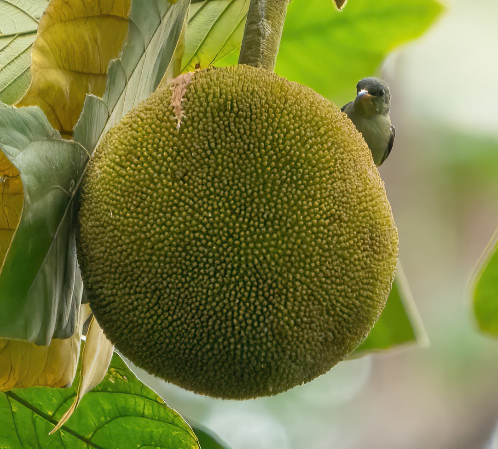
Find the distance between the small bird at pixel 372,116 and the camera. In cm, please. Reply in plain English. 68.8 centimeters from the camera.
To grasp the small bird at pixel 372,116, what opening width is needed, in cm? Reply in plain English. Just about 3.0 centimeters.
